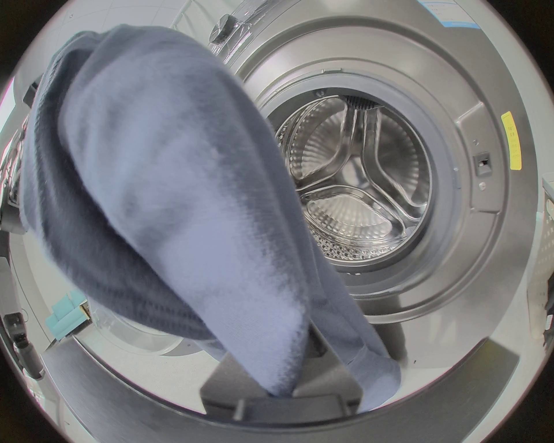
How much farther the bare steel drum at (358, 191) is than the point at (408, 268) from the camera: 265 millimetres.
Checking the point at (409, 247) against the point at (340, 90), the farther from the camera turns out to be the point at (409, 247).
The distance from the camera to the point at (350, 179) is 414 millimetres.
The point at (406, 176) appears at a camera distance of 314 millimetres.
The z-distance from the camera to the point at (396, 306) is 171 millimetres.
